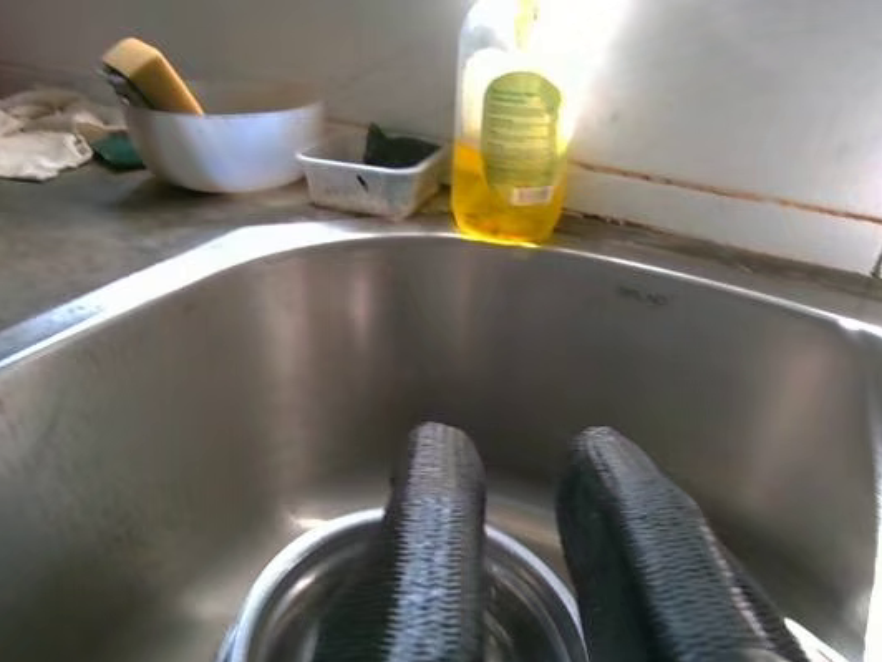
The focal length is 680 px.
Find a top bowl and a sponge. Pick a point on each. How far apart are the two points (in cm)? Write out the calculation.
Top bowl: pixel (237, 148), depth: about 41.9 cm
Sponge: pixel (131, 58), depth: about 40.3 cm
Difference in the image plane: about 7.6 cm
Depth difference = 41.9 - 40.3 = 1.6 cm
Distance = sqrt(difference in the image plane^2 + depth difference^2) = sqrt(7.6^2 + 1.6^2) = 7.8 cm
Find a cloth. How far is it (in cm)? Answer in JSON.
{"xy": [35, 133], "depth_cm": 53.1}
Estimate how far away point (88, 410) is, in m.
0.30
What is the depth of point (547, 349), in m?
0.42
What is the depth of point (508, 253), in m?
0.41
